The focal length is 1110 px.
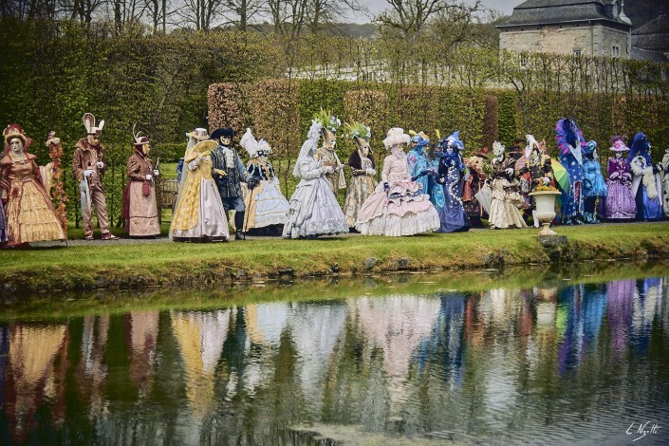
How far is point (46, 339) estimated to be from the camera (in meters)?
10.5

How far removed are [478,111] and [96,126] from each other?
11.1 m

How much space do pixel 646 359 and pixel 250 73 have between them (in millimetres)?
16141

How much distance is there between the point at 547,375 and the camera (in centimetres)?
864

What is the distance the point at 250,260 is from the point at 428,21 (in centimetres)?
4384

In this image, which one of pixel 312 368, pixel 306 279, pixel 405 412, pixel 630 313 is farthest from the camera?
pixel 306 279

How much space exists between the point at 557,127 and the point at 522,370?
50.3ft

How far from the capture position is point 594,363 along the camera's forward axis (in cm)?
906

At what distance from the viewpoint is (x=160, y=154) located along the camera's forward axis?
21.8 m

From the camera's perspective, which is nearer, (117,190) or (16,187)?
(16,187)

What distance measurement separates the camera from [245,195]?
20453mm

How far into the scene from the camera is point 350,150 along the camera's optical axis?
2641cm

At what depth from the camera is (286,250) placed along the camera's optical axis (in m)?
16.7

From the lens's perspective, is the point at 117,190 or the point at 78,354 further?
the point at 117,190

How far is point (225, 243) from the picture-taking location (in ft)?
59.1

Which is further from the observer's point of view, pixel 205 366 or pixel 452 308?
pixel 452 308

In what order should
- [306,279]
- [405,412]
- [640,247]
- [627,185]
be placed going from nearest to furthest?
1. [405,412]
2. [306,279]
3. [640,247]
4. [627,185]

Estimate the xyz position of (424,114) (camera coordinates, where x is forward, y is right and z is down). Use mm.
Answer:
(25781, 2088, -2517)

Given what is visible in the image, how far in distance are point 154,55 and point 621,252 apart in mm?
9654

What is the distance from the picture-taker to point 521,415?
745 cm

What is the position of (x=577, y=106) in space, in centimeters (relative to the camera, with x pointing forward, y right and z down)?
(2914, 636, -304)

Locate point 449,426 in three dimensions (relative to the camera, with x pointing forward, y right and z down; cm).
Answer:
(717, 74, 131)

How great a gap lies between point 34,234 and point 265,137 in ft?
26.3
